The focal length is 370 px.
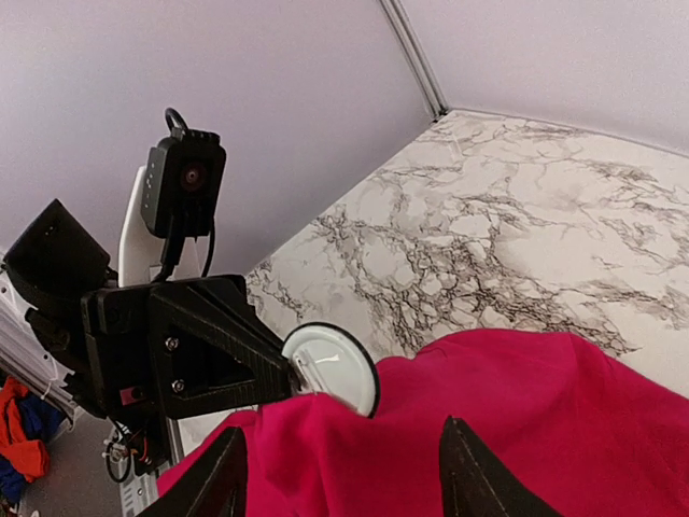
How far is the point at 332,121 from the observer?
67.1cm

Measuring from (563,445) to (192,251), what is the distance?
0.930 ft

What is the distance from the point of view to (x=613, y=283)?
0.917 feet

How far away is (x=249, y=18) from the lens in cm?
53.2

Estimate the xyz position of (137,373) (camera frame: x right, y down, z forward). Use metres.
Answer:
(-0.100, 0.059, 0.163)

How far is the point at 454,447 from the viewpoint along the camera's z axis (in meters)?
0.081

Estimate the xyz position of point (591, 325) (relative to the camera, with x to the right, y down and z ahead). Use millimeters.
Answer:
(223, 61, 267)

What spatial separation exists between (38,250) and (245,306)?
142 mm

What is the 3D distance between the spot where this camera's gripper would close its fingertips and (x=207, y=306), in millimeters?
91

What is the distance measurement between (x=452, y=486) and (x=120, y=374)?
15.6 cm

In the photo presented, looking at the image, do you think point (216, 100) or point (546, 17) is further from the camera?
point (216, 100)

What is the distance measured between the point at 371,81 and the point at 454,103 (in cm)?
18.5

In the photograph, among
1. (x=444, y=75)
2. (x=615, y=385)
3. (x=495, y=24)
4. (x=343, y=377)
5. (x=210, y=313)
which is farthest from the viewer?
(x=444, y=75)

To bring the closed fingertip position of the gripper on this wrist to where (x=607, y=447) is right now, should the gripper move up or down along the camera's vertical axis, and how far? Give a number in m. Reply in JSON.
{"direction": "down", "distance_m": 0.083}

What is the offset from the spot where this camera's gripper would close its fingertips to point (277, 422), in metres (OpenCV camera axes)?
(-0.023, 0.010, 0.035)

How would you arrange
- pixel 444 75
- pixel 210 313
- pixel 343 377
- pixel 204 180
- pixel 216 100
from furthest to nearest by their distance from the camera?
pixel 444 75, pixel 216 100, pixel 204 180, pixel 210 313, pixel 343 377

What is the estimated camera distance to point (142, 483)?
383 millimetres

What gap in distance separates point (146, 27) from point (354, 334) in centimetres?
55.9

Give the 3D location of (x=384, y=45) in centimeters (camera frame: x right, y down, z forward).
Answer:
(9.8, -42.1, 65.9)

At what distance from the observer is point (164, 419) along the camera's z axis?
1.483 feet

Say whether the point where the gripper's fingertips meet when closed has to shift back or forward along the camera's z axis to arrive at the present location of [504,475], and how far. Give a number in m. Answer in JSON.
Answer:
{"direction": "back", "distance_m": 0.030}

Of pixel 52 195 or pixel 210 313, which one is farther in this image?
pixel 52 195

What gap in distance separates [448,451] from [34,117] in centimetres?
67.4

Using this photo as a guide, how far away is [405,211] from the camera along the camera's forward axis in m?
0.521

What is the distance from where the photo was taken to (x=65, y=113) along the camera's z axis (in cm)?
45.3

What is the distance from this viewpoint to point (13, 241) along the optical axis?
472 mm
